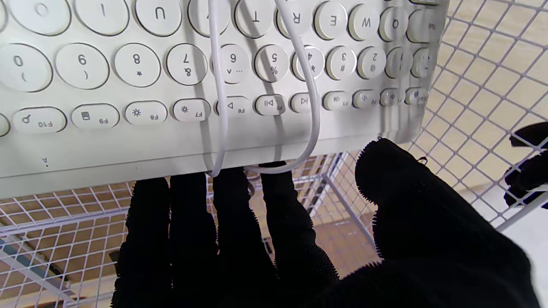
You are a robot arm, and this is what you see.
The camera is separated from the spot at (50, 225) by 0.193 metres.
Going straight from the spot at (50, 225) to the spot at (61, 212) covers 0.015 metres.
The spot at (90, 208) appears at a camera distance of 0.198 metres.
The depth at the spot at (45, 213) is 0.188 metres.
Along the camera's viewing axis, the spot at (71, 212) is 0.195 metres out.
The camera is separated from the spot at (61, 212) by 0.192 metres.
